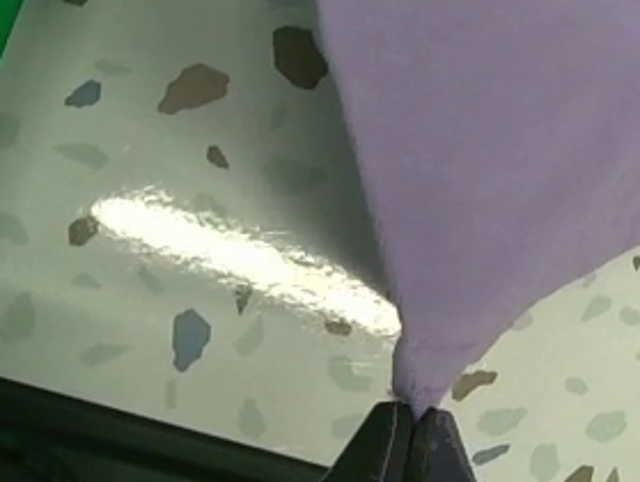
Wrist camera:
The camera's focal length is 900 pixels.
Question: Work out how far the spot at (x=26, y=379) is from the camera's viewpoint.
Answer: Around 11.7 in.

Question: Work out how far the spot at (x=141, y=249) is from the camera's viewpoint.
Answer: Around 11.6 in.

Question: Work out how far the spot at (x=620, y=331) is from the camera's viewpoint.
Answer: Around 13.8 in.

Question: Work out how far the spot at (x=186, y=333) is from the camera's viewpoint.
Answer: Around 12.0 in.

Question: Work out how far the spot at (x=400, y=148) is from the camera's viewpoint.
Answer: Around 11.6 in.

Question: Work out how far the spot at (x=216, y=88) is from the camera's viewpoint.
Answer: Around 11.3 in.

